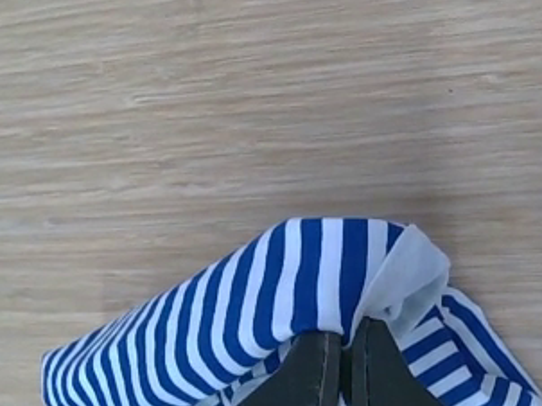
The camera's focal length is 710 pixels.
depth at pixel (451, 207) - 26.5 cm
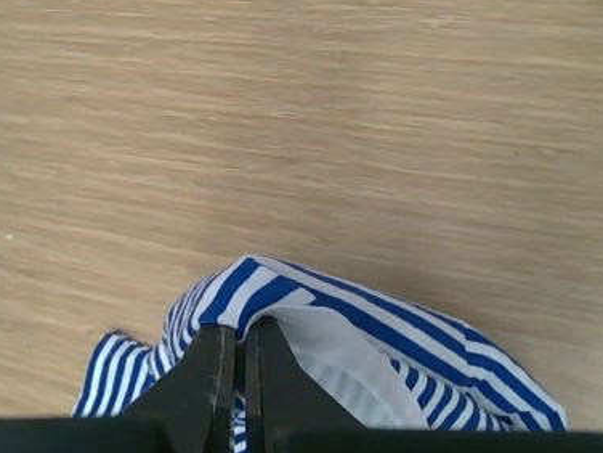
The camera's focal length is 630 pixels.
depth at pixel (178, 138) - 40.3 cm
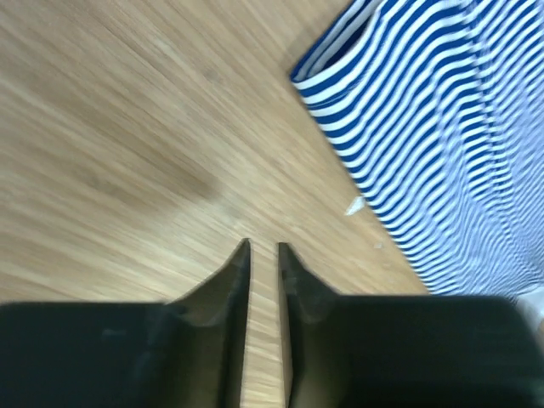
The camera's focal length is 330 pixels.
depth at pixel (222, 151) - 16.6 cm
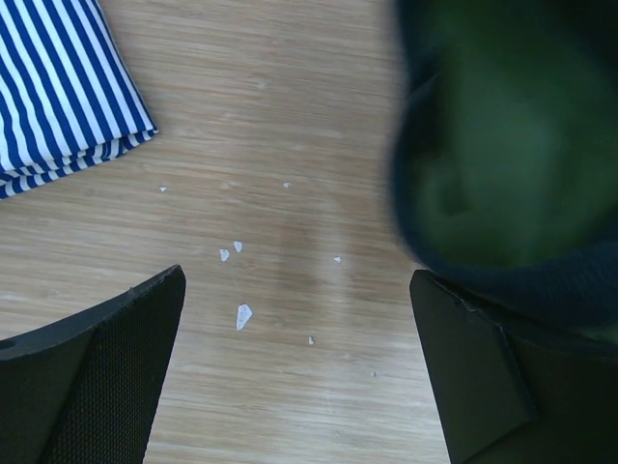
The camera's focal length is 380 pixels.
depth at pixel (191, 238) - 24.6 cm
